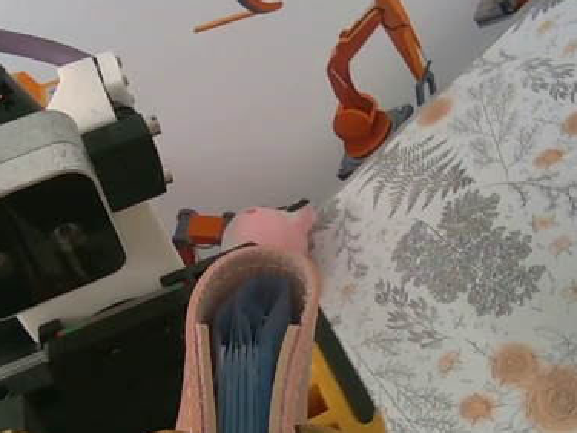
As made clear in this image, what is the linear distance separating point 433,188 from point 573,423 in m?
0.27

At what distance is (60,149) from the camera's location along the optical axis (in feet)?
0.45

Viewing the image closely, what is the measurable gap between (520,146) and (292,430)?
51.7cm

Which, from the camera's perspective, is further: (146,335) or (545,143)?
(545,143)

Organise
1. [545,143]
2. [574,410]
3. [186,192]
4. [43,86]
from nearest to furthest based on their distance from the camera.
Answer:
[574,410] < [545,143] < [43,86] < [186,192]

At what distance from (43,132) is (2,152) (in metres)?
0.01

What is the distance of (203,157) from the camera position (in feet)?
2.37

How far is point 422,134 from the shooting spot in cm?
66.1

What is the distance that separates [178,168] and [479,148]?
337 millimetres

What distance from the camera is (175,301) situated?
0.17m

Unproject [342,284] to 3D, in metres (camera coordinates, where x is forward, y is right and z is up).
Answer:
(0.591, 0.052, -0.067)

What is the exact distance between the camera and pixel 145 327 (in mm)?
170

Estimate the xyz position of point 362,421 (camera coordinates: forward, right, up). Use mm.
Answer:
(142, 17, -48)

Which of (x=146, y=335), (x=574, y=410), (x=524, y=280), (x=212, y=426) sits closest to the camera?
(x=212, y=426)

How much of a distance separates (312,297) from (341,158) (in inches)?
27.38

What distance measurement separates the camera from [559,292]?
429mm

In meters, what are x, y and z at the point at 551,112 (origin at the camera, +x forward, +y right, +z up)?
(0.547, 0.227, 0.089)

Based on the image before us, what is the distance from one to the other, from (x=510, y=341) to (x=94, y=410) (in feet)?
1.09

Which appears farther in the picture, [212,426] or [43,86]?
[43,86]

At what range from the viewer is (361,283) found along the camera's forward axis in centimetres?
57.5

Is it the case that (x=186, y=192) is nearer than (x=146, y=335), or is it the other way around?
(x=146, y=335)

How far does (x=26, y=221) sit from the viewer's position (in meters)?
0.14

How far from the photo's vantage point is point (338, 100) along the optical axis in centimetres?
74.6
